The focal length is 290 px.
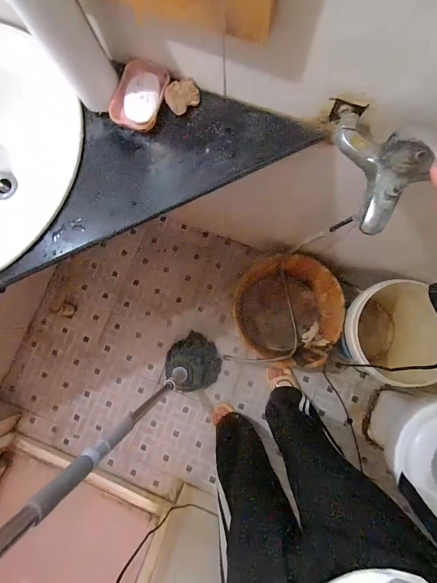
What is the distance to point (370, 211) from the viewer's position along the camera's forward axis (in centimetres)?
37.6

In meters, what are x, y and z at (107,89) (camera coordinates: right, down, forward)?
(-0.165, -0.299, 0.424)

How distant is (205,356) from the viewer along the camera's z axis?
1.198m

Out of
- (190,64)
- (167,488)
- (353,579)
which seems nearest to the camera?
(353,579)

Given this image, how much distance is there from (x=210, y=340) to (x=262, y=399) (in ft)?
1.043

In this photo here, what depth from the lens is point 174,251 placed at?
4.036 ft

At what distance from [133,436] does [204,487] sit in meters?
0.339

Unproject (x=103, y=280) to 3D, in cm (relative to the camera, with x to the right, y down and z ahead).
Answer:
(-50.3, -4.7, 125.4)

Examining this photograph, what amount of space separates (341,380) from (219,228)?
2.603ft

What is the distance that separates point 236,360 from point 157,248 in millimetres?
582

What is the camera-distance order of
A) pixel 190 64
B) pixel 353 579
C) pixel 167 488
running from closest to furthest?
pixel 353 579 → pixel 190 64 → pixel 167 488

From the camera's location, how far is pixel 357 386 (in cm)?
115.8

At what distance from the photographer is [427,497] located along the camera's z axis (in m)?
0.718

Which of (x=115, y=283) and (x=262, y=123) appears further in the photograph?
(x=115, y=283)

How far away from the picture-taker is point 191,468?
113.8 cm

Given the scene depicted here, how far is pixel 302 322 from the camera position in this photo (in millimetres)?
1118

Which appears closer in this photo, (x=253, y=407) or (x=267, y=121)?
(x=267, y=121)

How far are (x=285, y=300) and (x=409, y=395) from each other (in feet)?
1.936

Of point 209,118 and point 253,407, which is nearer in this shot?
point 209,118

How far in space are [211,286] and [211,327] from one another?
0.571 ft

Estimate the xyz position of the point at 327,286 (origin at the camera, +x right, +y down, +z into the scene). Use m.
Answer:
(0.398, -0.017, 1.049)

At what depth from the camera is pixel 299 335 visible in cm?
112.3

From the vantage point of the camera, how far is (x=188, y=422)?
1171mm
